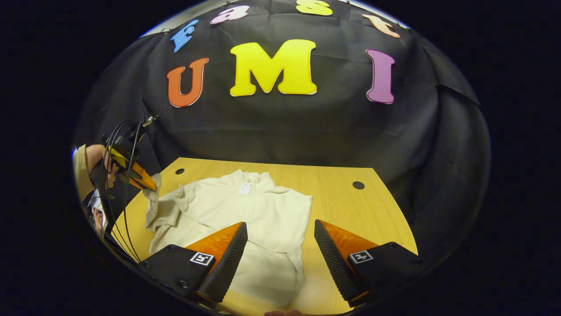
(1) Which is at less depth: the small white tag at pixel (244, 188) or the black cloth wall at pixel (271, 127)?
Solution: the small white tag
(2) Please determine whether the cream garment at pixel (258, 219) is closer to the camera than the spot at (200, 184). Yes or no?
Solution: yes
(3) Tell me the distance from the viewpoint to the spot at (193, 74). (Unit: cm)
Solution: 47.1 cm
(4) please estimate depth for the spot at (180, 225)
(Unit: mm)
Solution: 307 mm
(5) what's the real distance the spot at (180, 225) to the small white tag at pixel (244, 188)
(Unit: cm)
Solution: 28.9 cm
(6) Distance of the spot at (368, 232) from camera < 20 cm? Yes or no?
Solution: no
